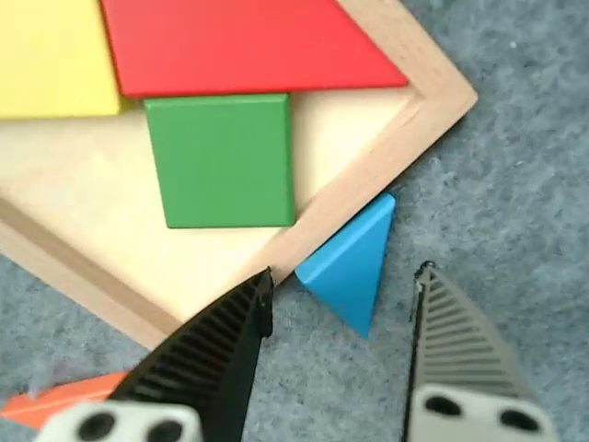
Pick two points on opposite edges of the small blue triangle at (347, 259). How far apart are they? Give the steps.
True size ≈ 2.0 cm
Opposite edges: (314, 253), (381, 266)
Size in pixels = √((381 − 314)² + (266 − 253)²) = 68 px
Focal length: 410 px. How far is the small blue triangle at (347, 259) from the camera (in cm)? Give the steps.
Depth = focal length × true size ÷ size in pixels = 410 × 2.0 ÷ 68 = 12.1 cm
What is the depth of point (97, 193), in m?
0.120
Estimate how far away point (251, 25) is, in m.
0.093
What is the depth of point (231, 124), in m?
0.102
